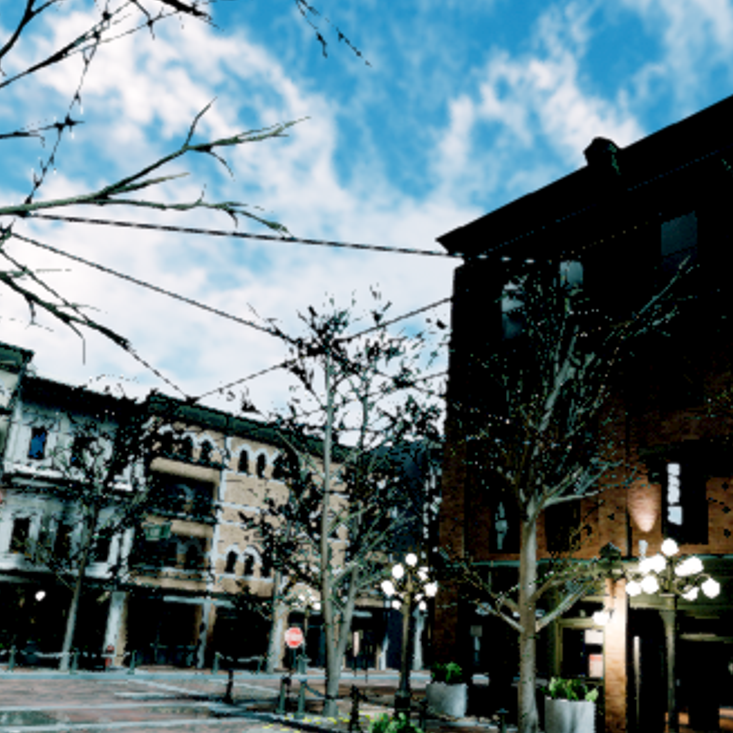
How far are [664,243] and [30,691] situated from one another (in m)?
20.6

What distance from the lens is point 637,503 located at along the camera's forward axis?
15.4m

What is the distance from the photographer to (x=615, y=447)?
631 inches

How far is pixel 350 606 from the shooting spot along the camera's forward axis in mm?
17452

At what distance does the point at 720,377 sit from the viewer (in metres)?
14.8

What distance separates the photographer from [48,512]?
2937 centimetres

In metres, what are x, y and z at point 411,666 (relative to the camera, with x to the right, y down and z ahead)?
(2.63, 17.01, 38.29)

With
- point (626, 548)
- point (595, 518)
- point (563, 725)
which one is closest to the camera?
point (563, 725)

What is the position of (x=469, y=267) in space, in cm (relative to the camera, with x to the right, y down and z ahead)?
(322, -279, 2188)

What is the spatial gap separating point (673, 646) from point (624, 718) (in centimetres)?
520

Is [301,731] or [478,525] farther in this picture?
[478,525]

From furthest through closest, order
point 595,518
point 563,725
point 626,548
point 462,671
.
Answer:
point 462,671 → point 595,518 → point 626,548 → point 563,725

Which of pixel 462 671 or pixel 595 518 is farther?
pixel 462 671

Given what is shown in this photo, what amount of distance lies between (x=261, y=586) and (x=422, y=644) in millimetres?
10704

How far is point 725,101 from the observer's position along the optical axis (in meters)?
16.2

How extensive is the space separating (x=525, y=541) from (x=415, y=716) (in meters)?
7.42

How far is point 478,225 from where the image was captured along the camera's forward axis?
21.7 meters

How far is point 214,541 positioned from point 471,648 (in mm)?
18240

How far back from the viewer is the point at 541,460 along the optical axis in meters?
12.4

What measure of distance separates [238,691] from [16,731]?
1066cm

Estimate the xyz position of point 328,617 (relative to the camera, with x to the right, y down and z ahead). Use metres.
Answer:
(-0.86, 6.15, 16.81)

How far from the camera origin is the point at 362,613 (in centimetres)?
3454
